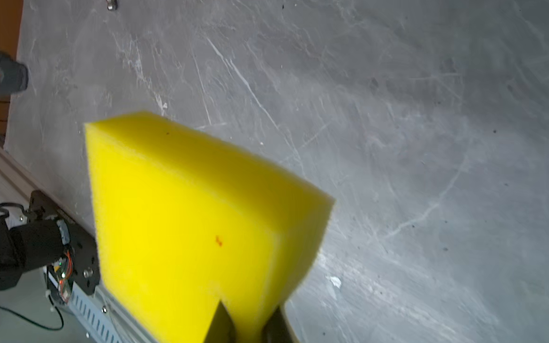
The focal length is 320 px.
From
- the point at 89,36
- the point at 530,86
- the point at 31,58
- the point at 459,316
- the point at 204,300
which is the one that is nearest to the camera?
the point at 204,300

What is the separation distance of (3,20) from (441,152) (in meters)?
0.733

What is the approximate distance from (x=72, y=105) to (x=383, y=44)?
17.35 inches

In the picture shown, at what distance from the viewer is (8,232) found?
1.337 ft

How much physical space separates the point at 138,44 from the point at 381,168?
31.2cm

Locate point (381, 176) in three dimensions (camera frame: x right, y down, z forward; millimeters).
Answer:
(83, 2, 259)

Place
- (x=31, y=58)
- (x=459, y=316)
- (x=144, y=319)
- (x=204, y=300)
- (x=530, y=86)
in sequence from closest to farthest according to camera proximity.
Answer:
(x=204, y=300)
(x=144, y=319)
(x=530, y=86)
(x=459, y=316)
(x=31, y=58)

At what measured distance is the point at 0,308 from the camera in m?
0.599

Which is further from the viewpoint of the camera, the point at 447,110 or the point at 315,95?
the point at 315,95

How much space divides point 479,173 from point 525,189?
0.025 meters

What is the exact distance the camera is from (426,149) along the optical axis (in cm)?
24.2

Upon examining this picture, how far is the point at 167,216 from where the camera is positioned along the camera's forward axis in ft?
0.301

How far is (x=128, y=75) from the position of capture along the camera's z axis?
0.384m

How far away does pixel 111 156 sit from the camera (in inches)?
3.97

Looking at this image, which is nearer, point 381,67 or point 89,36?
point 381,67

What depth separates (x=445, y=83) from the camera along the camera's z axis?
9.11 inches

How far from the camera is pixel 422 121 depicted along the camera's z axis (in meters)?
0.241

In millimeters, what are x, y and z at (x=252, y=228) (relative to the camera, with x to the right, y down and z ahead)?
(-5, 12, 75)

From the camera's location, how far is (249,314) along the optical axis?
0.081 meters

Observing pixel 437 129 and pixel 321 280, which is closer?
pixel 437 129

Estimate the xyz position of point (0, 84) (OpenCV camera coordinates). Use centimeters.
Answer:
(-17.2, -5.1, 18.0)

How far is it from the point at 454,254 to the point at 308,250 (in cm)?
19.6

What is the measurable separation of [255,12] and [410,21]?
139 millimetres
